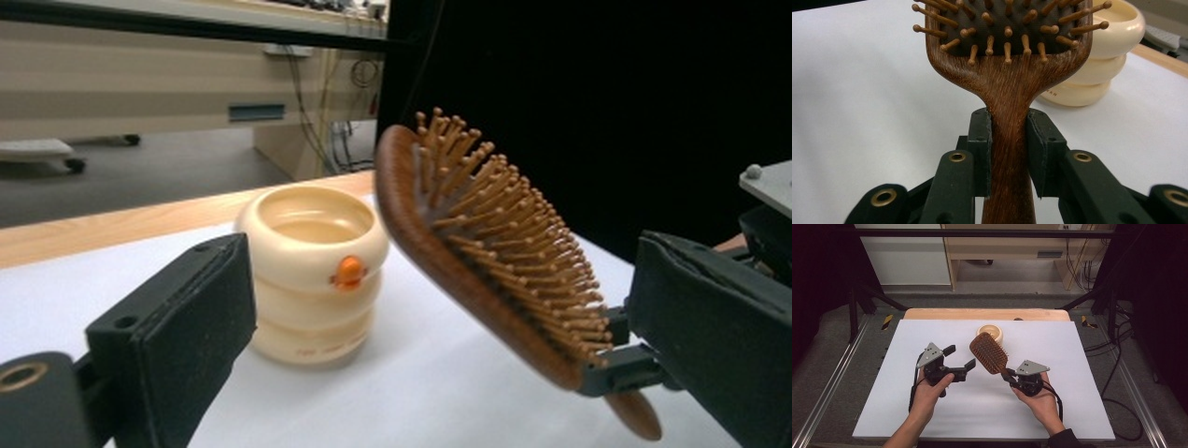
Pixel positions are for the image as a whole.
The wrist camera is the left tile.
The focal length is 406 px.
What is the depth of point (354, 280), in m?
0.24
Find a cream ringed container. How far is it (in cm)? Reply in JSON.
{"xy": [314, 271], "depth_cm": 23.3}
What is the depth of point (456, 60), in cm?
144.5
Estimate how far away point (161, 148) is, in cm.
186.1
